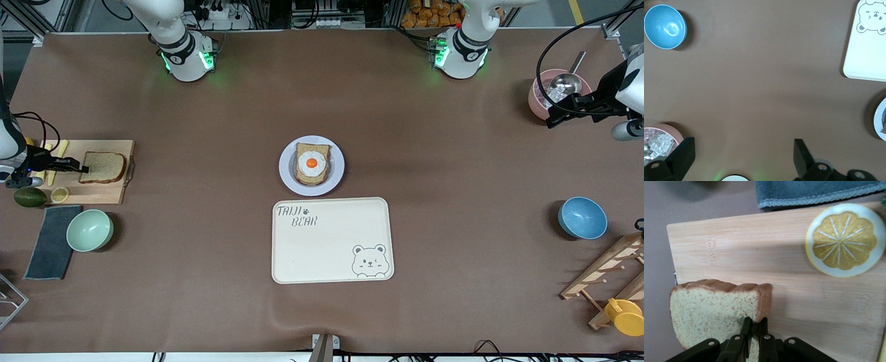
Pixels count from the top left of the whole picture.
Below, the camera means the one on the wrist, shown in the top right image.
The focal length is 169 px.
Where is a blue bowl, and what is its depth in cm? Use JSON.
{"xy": [665, 26], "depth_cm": 56.6}
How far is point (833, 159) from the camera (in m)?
0.672
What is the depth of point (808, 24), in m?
0.561
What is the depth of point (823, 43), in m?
0.573
